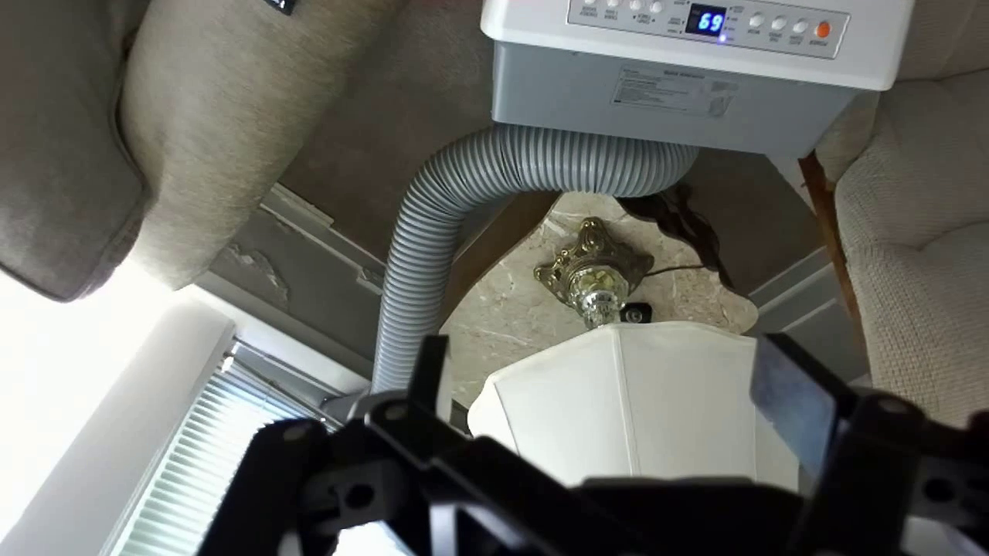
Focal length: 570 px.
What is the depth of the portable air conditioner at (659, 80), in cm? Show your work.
Physical span ~ 47.0 cm
Endpoints: (494, 80), (895, 80)
Apparent span = 895 - 494 = 401 px
Distance = focal length * physical span / apparent span = 570 * 47.0 / 401 = 66.8 cm
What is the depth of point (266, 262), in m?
1.503
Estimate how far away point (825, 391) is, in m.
0.127
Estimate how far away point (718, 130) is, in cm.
75.5
